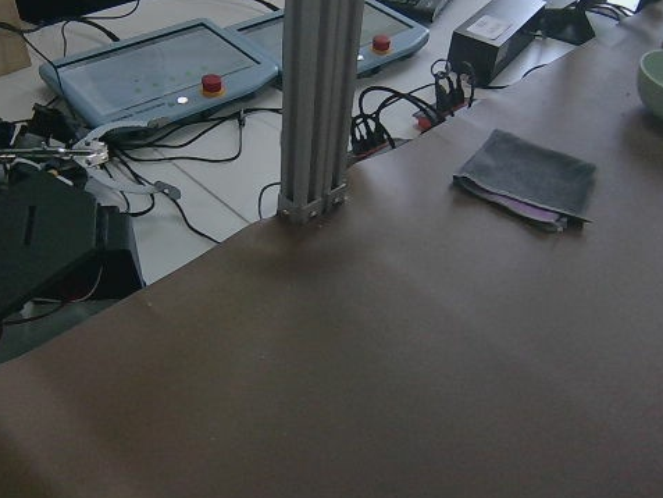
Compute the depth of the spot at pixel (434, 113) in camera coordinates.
roughly 91.0 centimetres
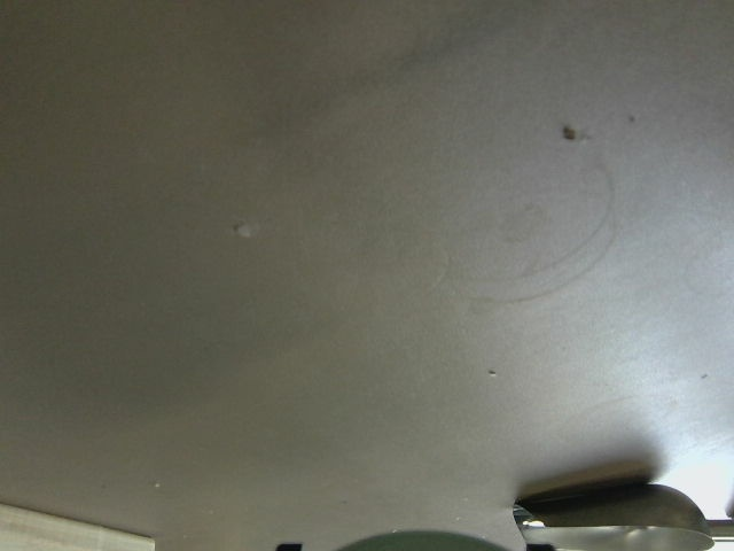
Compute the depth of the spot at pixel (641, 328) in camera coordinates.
roughly 23.0 centimetres
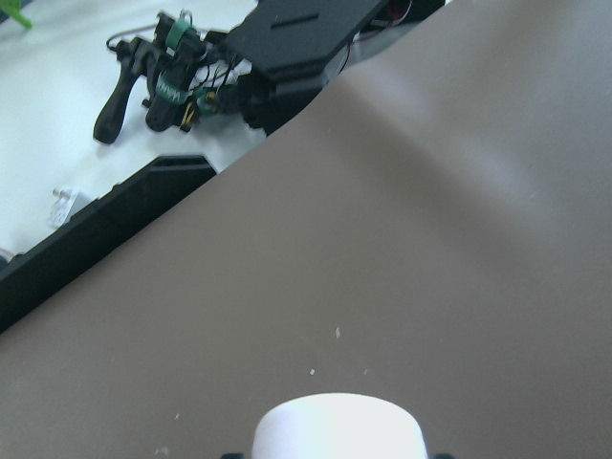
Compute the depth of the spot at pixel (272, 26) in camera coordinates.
roughly 48.1 centimetres
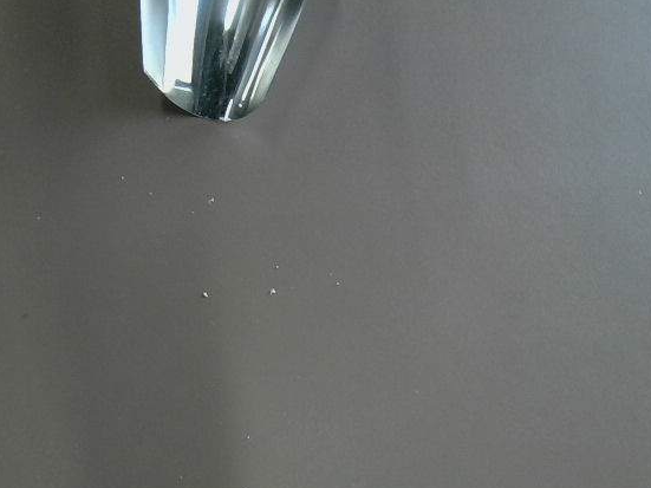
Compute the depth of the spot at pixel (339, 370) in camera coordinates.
roughly 31.8 centimetres
